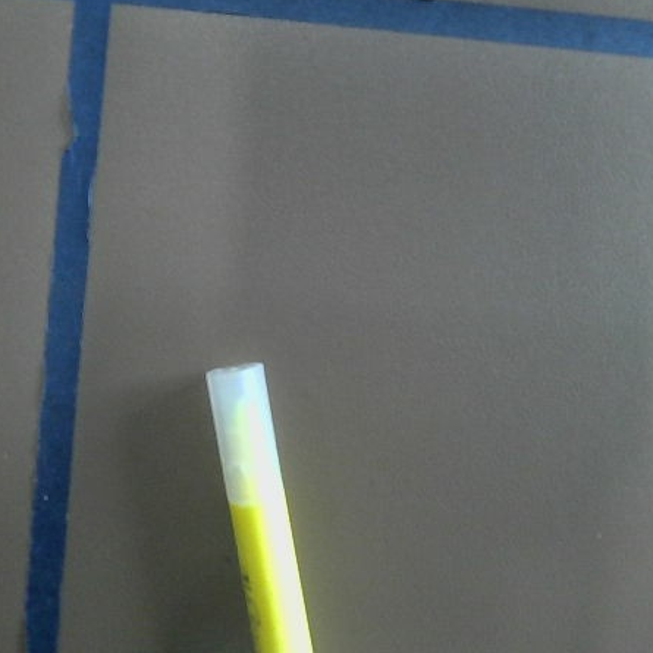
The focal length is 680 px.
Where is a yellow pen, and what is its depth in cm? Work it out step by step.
Position in the image: (251, 536)
Edge pixels: (231, 516), (287, 506)
Size in the image = √((287 - 231)² + (516 - 506)²) = 57 px
True size ≈ 1.5 cm
Distance = focal length × true size / size in the image = 680 × 1.5 / 57 = 17.9 cm
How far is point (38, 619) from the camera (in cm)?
19.1
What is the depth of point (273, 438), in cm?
18.6
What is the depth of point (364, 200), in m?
0.190
